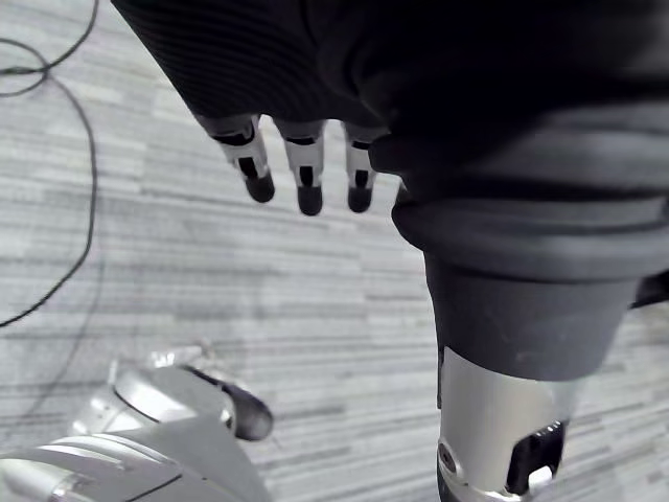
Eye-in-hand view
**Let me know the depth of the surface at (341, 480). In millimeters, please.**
561 mm

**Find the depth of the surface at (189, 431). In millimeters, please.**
228 mm

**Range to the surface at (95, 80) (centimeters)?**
67.1 cm

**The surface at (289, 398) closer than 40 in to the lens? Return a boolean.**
True

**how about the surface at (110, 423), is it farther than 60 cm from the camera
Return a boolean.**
False

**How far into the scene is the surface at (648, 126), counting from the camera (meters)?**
0.044 m

